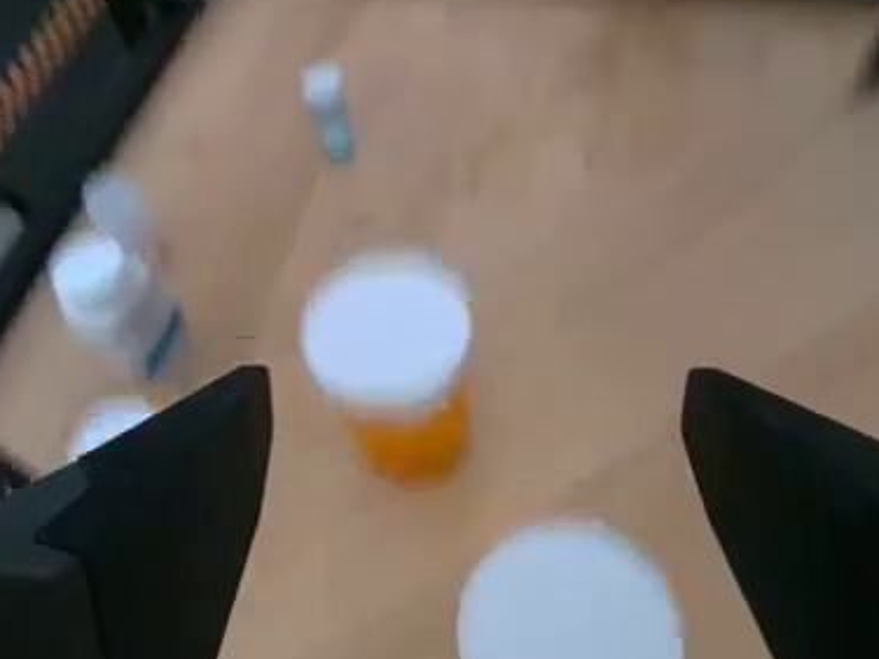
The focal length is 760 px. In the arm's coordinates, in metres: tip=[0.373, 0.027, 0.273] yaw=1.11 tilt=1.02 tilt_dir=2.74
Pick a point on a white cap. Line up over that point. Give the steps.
White cap: at (569, 615)
Where the gripper would land: (487, 553)
Gap right in the picture ≈ 0.015 m
Gap up in the picture ≈ -0.013 m
Picture right, in the arm's axes = (cos(yaw), sin(yaw)) = (cos(1.11), sin(1.11)) = (0.445, 0.896)
Picture up, in the arm's axes = (-sin(yaw), cos(yaw)) = (-0.896, 0.445)
Move = gap right * picture right + gap up * picture up = 0.015 * (0.445, 0.896) + (-0.013) * (-0.896, 0.445) = (0.018, 0.008) m
Target = tip + move = (0.373, 0.027) + (0.018, 0.008) = (0.391, 0.035) m
Length of the move = sqrt(0.018^2 + 0.008^2) = 0.01970 m
Lined up already (within 0.02 m)? 0.01970 < 0.02, so yes
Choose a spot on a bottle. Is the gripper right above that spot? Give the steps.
Bottle: at (323, 75)
Where the gripper would land: (487, 553)
Gap right in the picture ≈ -0.084 m
Gap up in the picture ≈ 0.348 m
Picture right, in the arm's axes = (cos(yaw), sin(yaw)) = (cos(1.11), sin(1.11)) = (0.445, 0.896)
Picture up, in the arm's axes = (-sin(yaw), cos(yaw)) = (-0.896, 0.445)
Move = gap right * picture right + gap up * picture up = -0.084 * (0.445, 0.896) + 0.348 * (-0.896, 0.445) = (-0.349, 0.080) m
Target = tip + move = (0.373, 0.027) + (-0.349, 0.080) = (0.024, 0.107) m
Length of the move = sqrt((-0.349)^2 + 0.080^2) = 0.358 m
Lined up (within 0.02 m)? 0.358 >= 0.02, so no
